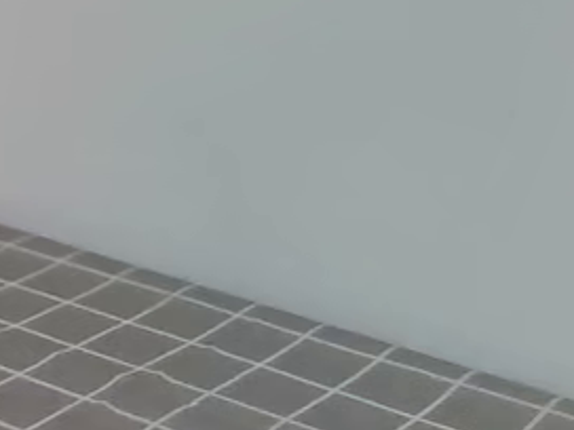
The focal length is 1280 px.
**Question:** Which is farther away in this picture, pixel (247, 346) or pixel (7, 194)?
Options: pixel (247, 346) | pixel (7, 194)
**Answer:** pixel (7, 194)

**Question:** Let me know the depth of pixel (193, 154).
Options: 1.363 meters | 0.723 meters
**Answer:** 0.723 meters

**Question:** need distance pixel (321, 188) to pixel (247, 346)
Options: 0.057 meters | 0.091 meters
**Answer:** 0.091 meters

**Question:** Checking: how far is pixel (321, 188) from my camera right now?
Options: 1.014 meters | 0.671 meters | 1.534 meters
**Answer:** 0.671 meters

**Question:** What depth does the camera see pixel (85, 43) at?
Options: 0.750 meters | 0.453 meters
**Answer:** 0.750 meters

